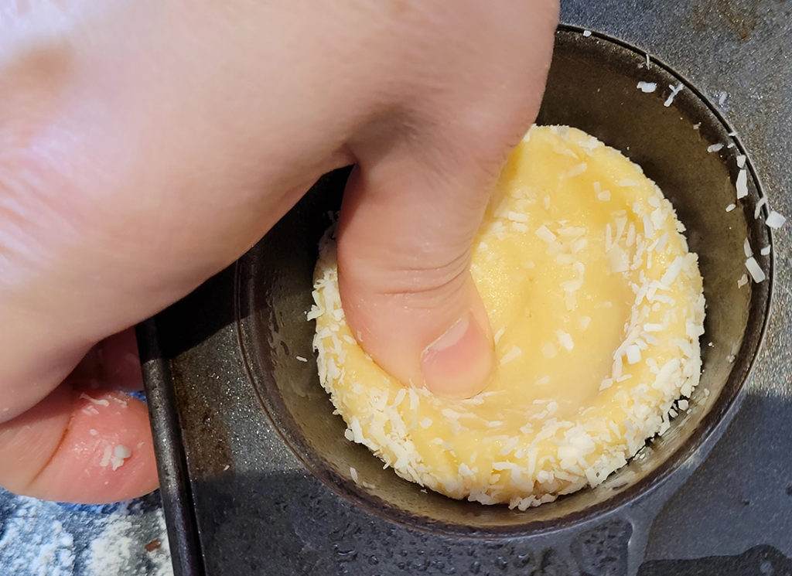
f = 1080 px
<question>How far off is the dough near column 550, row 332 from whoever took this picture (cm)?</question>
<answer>18.3 cm</answer>
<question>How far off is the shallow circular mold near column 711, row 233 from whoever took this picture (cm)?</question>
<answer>18.1 cm</answer>
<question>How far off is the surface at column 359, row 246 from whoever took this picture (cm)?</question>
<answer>16.7 cm</answer>
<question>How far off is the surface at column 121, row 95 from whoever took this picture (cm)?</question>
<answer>13.0 cm</answer>
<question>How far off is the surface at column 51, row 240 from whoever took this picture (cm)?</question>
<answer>13.5 cm</answer>
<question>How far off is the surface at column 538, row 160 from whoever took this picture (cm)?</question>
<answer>19.2 cm</answer>
